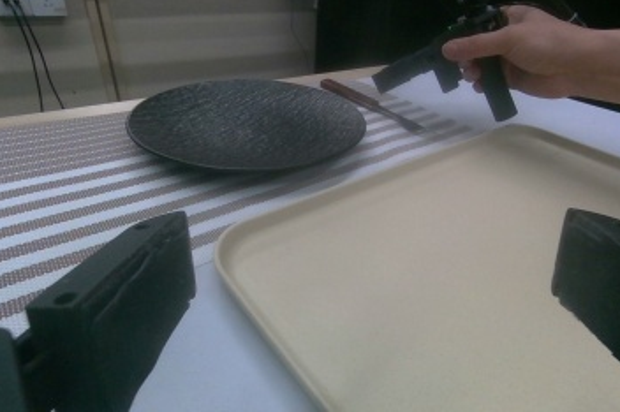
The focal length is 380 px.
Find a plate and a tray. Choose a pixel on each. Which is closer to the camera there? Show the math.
Plate: at (245, 124), depth ≈ 37.3 cm
Tray: at (455, 254), depth ≈ 24.4 cm
Depths: 24.4 < 37.3
Closer to the camera: tray
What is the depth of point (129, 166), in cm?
30.2
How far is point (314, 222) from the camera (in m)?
0.257
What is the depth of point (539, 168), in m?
0.359
